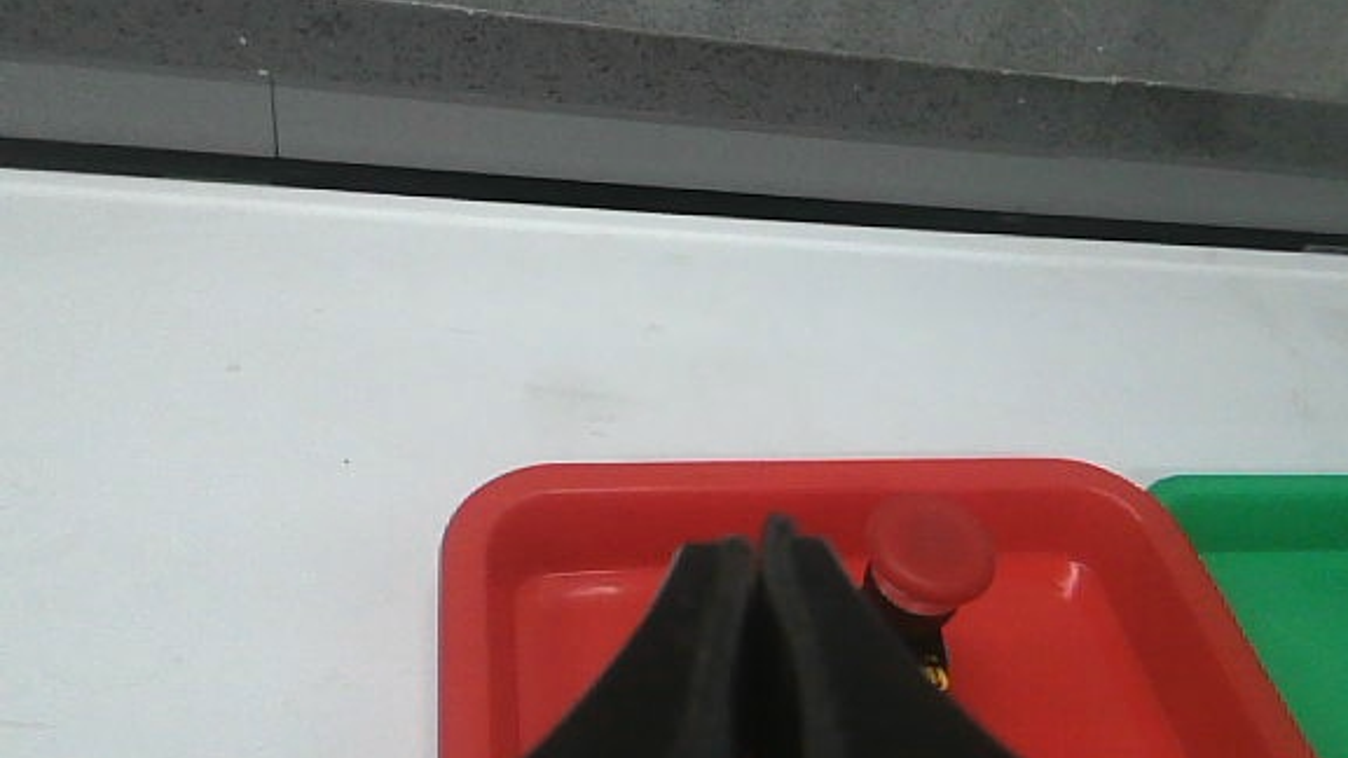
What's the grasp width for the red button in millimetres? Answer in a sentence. I'd put it at 36 mm.
